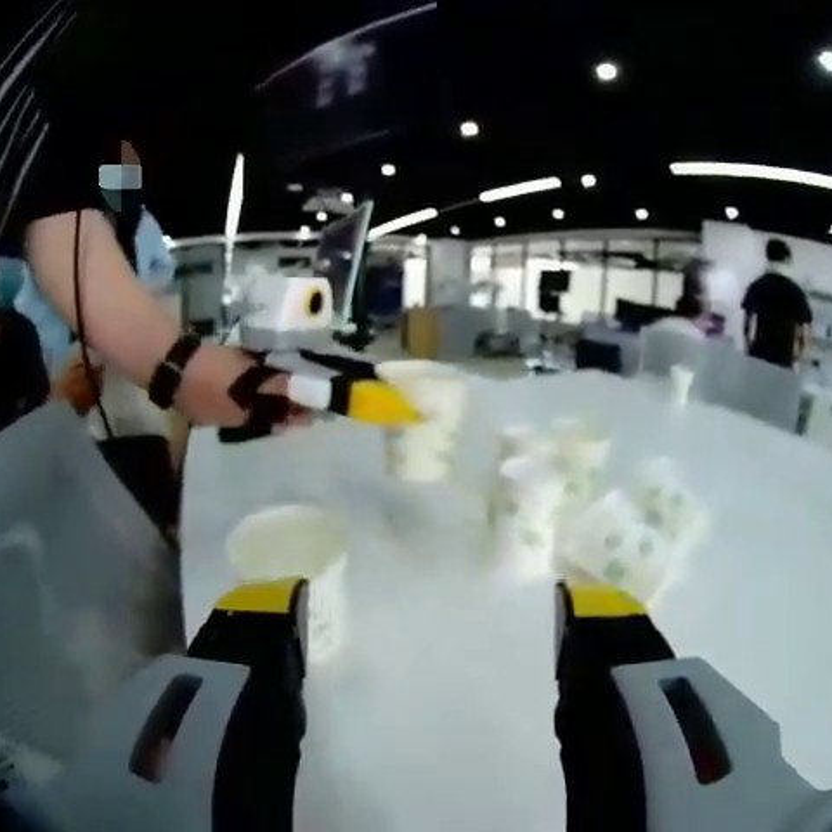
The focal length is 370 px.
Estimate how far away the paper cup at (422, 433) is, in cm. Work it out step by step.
Physical size ≈ 9.4 cm
Endpoints: (422, 361), (422, 481)
Apparent size = 481 − 361 = 120 px
Depth = focal length × physical size ÷ apparent size = 370 × 9.4 ÷ 120 = 29.0 cm
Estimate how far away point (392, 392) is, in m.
0.247
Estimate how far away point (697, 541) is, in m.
0.269
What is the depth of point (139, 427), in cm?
94.3
